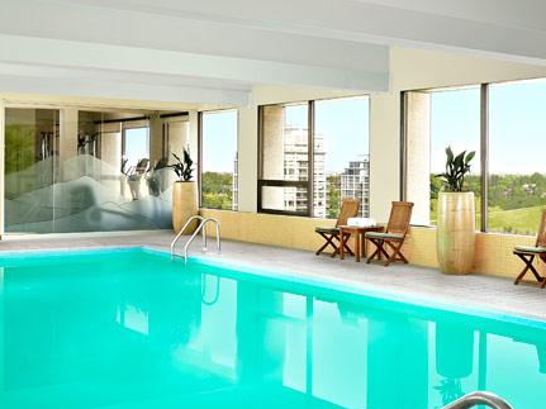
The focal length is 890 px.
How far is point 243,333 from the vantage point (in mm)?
8137

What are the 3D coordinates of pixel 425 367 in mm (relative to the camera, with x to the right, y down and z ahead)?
(1157, 1245, 6672)

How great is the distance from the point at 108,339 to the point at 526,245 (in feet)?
16.8

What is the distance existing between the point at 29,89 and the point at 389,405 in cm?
901

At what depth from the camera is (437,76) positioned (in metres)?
11.4

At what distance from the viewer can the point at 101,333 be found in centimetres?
820

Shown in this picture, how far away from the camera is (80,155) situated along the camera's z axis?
56.7 ft

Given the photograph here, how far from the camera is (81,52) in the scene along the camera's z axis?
29.9 ft

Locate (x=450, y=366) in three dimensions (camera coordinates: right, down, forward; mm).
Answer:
(1352, 1238, 6667)

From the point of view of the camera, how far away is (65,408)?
18.8 ft

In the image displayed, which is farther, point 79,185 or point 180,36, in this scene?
point 79,185

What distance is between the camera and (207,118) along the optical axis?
17.6 meters

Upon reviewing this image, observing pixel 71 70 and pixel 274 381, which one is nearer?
pixel 274 381

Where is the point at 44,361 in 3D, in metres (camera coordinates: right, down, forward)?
(-1.75, 1.22, 7.11)

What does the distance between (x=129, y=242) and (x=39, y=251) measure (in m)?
1.82

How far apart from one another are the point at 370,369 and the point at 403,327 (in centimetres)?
160

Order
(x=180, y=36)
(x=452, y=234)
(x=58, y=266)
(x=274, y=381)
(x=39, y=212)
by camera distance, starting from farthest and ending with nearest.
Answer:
(x=39, y=212) → (x=58, y=266) → (x=452, y=234) → (x=180, y=36) → (x=274, y=381)

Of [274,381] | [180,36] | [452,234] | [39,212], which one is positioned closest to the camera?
[274,381]

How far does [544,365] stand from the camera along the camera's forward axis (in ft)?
21.6

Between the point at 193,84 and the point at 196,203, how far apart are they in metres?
3.24

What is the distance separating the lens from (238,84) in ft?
50.9

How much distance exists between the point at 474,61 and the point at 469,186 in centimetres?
161

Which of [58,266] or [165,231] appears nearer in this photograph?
[58,266]
